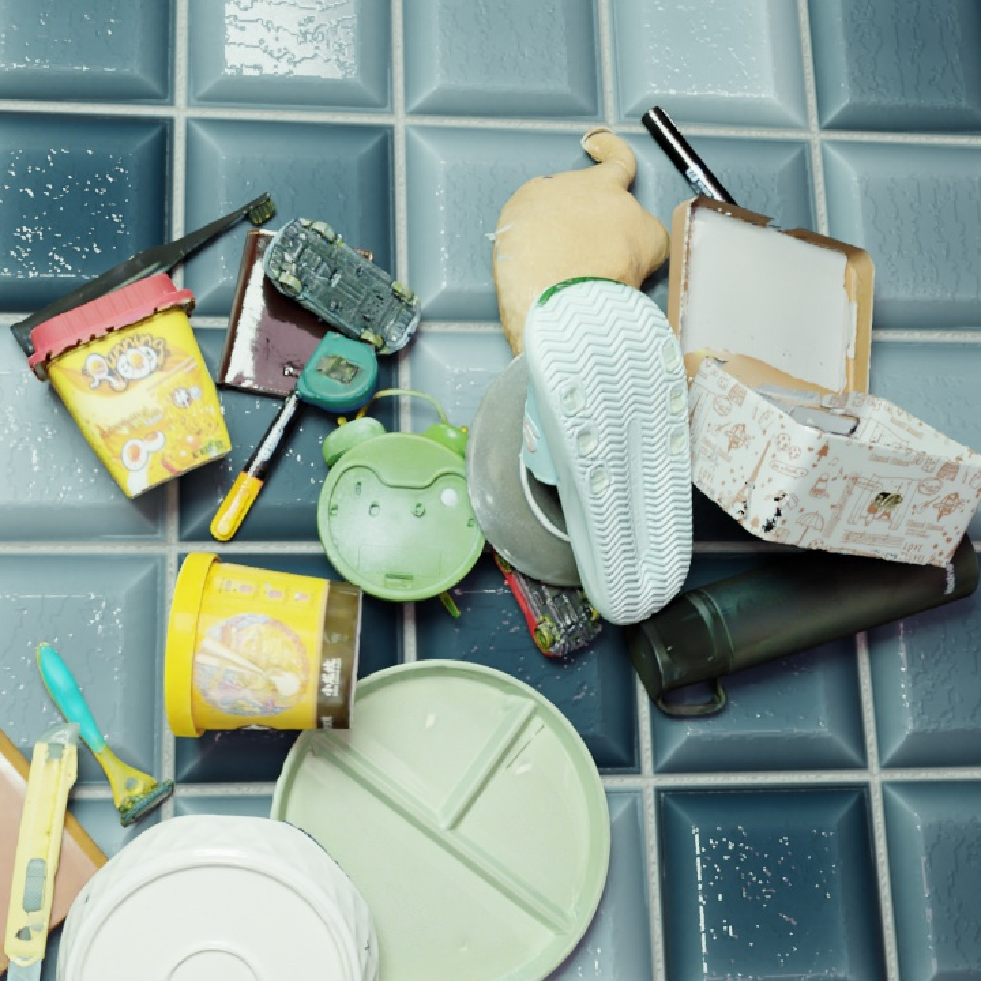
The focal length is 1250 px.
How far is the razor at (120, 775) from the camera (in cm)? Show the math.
Opposite edges: (44, 643), (142, 818)
Physical size across the line of sight: about 13.3 cm
Size in the image = sqrt((142 - 44)^2 + (818 - 643)^2) = 201 px
Depth = focal length * physical size / size in the image = 1250 * 13.3 / 201 = 82.7 cm
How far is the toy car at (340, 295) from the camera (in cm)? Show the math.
Opposite edges: (274, 236), (408, 342)
Physical size across the line of sight: about 12.2 cm
Size in the image = sqrt((408 - 274)^2 + (342 - 236)^2) = 171 px
Depth = focal length * physical size / size in the image = 1250 * 12.2 / 171 = 89.2 cm
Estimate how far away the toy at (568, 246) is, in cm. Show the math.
Opposite edges: (500, 321), (667, 229)
Physical size across the line of sight: about 14.0 cm
Size in the image = sqrt((667 - 500)^2 + (321 - 229)^2) = 191 px
Depth = focal length * physical size / size in the image = 1250 * 14.0 / 191 = 91.6 cm
